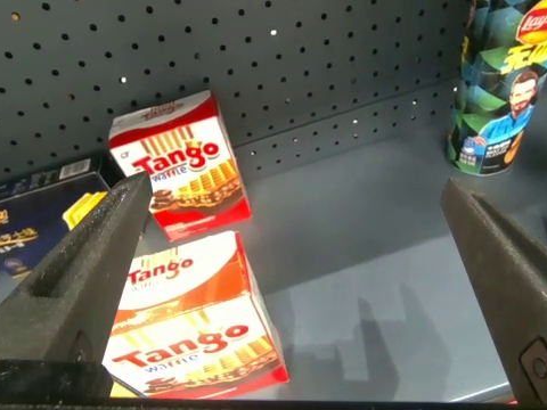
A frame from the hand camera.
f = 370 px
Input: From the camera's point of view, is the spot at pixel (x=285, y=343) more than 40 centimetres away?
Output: Nope
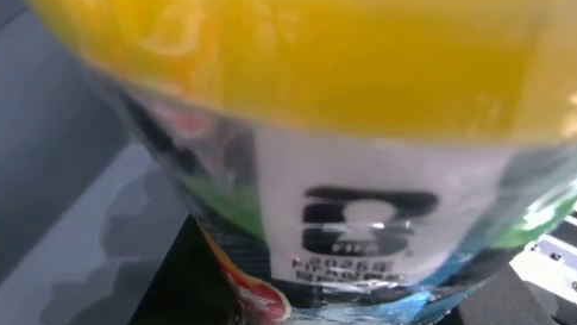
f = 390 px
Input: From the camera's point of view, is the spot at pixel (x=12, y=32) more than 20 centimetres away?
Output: Yep
